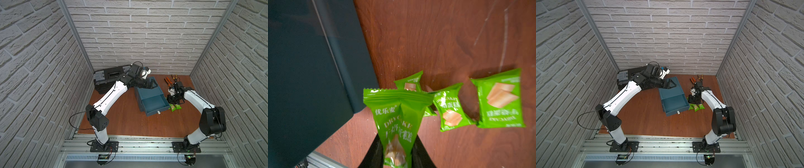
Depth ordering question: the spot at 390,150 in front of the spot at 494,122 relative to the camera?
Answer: yes
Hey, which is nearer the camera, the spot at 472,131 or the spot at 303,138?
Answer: spot at 303,138
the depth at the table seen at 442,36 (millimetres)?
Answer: 137
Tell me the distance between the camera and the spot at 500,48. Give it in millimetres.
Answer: 121
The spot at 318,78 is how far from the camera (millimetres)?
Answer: 88
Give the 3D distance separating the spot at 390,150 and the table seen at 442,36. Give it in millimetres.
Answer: 147
